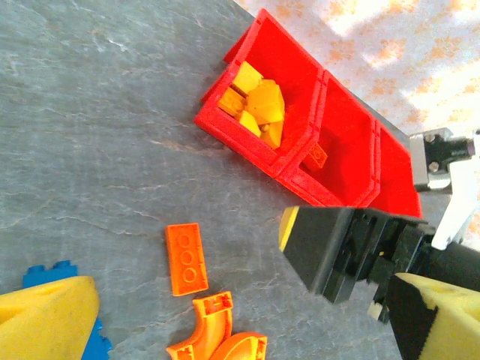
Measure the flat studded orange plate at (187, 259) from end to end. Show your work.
True size ≈ 6.4 cm
Edge pixels: (182, 224), (190, 293)
Apparent size = √((190 − 182)² + (293 − 224)²) = 69 px
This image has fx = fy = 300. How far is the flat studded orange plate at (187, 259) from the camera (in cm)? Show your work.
Distance = focal length × true size ÷ apparent size = 300 × 6.4 ÷ 69 = 27.8 cm
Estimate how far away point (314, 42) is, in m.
0.568
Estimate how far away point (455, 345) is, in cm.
6.3
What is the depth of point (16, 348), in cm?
6.5
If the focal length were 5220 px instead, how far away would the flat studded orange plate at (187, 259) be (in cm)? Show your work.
Distance = focal length × true size ÷ apparent size = 5220 × 6.4 ÷ 69 = 484.2 cm
